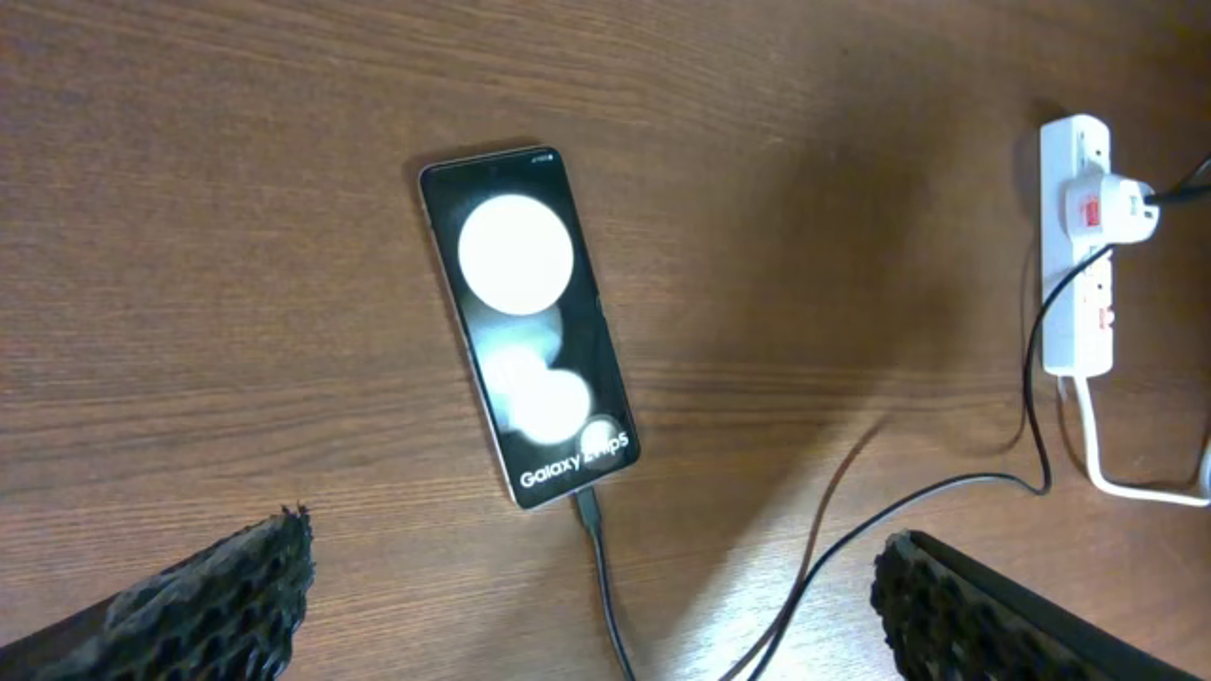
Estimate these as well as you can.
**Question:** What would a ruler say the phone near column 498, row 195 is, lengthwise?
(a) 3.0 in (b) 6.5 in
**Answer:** b

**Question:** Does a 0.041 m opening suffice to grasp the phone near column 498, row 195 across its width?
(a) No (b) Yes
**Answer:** a

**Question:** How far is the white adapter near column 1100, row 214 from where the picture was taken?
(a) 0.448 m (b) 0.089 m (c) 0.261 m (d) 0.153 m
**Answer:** a

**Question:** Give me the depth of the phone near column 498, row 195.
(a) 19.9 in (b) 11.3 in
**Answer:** b

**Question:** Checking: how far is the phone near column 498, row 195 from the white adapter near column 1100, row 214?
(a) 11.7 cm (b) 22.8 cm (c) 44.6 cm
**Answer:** c

